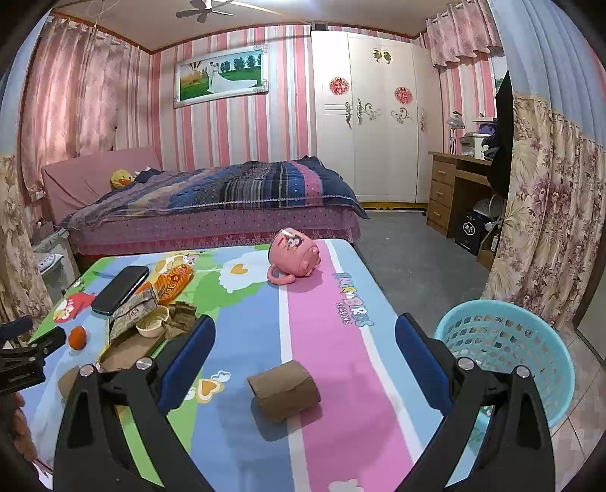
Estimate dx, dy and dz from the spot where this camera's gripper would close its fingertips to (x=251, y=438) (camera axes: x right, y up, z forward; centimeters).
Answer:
(-5.0, -14.2, 3.2)

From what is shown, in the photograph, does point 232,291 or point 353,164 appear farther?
point 353,164

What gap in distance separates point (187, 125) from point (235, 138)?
2.467ft

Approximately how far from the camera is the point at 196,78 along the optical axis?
90.70 inches

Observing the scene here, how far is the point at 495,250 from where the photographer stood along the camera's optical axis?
125.7 centimetres

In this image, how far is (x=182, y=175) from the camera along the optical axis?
89.10 inches

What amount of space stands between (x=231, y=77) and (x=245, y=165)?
1435 millimetres

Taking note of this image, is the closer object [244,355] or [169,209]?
[244,355]

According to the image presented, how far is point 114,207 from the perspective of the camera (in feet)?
3.748

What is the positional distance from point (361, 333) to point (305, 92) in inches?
122.34

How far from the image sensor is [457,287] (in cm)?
115.6

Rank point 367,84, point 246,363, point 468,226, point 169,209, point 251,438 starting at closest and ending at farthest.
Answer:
point 251,438, point 246,363, point 169,209, point 468,226, point 367,84

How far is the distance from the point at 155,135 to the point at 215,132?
38.16 inches

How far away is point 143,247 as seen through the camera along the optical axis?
1164 mm

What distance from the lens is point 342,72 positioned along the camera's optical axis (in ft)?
6.430

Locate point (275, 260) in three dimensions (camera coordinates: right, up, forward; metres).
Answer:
(-0.049, -0.022, 0.409)

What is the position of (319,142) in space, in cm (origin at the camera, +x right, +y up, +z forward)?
(16.6, 111.7, 227.2)

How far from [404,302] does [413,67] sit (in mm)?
2669

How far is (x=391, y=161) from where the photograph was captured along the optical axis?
2.382 m

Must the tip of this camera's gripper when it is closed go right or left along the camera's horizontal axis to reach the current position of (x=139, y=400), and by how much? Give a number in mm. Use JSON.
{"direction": "left", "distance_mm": 49}

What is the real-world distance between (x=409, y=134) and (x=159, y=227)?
2602 millimetres

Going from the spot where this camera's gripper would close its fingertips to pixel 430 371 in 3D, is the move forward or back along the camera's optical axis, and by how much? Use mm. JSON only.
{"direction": "back", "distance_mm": 60}

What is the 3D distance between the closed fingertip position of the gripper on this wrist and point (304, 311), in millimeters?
213

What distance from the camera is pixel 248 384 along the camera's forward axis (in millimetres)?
222

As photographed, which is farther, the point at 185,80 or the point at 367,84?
the point at 185,80

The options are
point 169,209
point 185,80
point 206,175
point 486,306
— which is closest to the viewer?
point 486,306

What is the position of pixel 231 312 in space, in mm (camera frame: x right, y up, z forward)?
(-110, -98, 338)
